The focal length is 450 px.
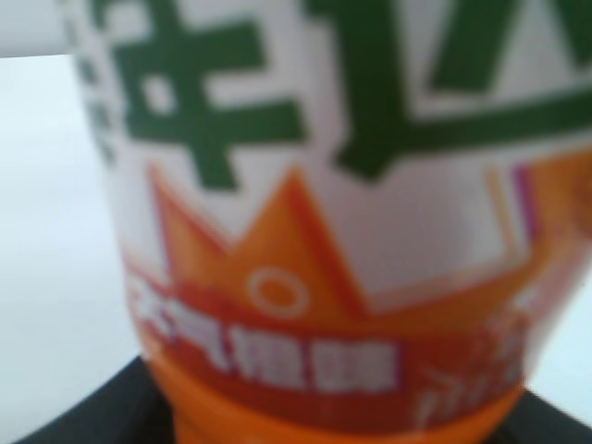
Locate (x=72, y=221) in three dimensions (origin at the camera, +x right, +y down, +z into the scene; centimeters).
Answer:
(-11.6, 0.8, 23.8)

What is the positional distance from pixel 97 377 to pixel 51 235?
0.096 metres

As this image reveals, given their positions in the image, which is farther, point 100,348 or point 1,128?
point 1,128

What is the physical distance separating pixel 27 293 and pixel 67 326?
0.097 feet

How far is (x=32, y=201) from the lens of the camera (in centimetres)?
25.3

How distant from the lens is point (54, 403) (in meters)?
0.154

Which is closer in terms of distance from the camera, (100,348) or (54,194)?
(100,348)

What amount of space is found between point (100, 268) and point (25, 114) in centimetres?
20.7

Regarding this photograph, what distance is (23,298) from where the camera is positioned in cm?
19.3

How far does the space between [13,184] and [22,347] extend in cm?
13.1

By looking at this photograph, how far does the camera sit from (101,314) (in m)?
0.186

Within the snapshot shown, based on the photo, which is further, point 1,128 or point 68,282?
point 1,128

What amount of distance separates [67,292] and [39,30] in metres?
0.539

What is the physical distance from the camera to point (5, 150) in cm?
30.2

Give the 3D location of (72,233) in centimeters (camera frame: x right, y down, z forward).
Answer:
(-11.2, 1.3, 22.9)

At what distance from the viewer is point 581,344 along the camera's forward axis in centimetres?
17.0

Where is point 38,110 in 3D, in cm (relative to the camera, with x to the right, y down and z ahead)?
(-20.0, -7.5, 35.6)

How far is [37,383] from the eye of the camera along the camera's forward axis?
160mm

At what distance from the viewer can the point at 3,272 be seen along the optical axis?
0.206 metres

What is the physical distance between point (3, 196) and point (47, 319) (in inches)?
4.31

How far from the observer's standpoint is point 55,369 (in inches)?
6.47
